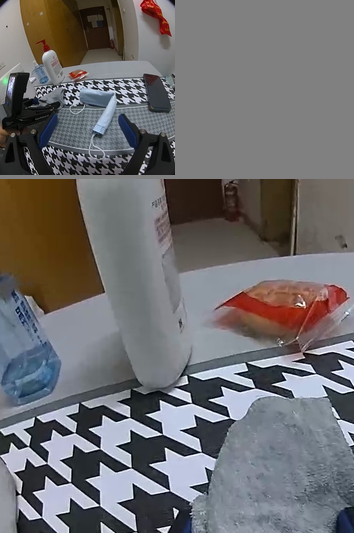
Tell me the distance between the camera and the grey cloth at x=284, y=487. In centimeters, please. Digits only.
9.6
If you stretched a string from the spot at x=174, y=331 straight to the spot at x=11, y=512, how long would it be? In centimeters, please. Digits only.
12.9
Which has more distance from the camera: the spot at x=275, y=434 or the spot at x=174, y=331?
spot at x=174, y=331
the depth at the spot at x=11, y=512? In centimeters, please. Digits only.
13.7
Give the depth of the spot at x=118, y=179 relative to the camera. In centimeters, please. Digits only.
12.4
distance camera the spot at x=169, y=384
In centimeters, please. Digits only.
18.8
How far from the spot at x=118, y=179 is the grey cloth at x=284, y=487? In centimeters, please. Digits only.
13.9
